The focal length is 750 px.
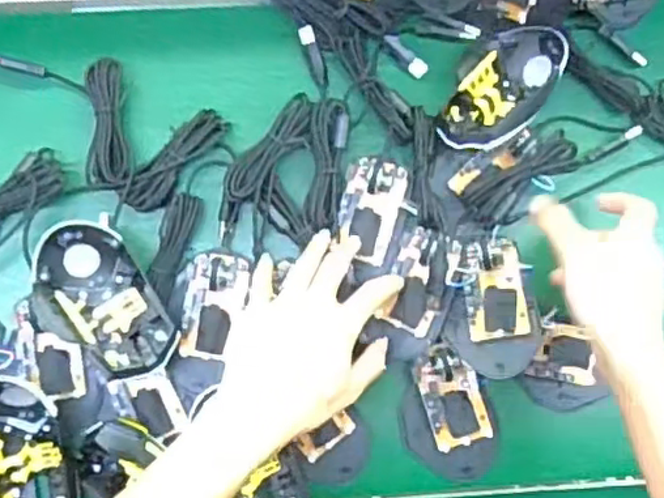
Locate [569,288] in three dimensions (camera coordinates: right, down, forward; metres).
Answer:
(0.155, 0.026, 0.484)

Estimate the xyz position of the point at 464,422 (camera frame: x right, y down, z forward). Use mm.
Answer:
(103, 135, 577)

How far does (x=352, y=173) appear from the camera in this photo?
0.582 metres

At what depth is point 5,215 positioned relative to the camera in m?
0.573

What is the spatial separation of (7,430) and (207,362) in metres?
0.151

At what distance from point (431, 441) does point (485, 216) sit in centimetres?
18.1

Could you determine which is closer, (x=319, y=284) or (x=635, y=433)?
(x=635, y=433)

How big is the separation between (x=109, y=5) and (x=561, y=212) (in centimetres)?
39.1

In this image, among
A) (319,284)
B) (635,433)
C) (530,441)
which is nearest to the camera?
(635,433)

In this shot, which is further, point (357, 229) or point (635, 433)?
point (357, 229)

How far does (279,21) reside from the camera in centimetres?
60.1

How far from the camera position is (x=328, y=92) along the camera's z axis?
0.603m

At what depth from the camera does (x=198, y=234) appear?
1.957 ft

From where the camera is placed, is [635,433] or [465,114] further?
[465,114]

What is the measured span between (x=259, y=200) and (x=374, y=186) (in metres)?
0.089

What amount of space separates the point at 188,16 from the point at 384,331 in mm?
297

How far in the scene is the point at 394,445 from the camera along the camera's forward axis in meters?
0.585

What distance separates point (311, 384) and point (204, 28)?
0.309 meters

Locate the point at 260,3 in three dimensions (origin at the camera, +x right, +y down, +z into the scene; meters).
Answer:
(-0.056, -0.196, 0.603)

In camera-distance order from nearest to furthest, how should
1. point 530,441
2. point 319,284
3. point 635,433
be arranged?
point 635,433 → point 319,284 → point 530,441

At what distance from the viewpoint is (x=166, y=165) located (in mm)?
583

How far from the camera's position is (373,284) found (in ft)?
1.773

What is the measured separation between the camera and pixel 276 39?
0.603m
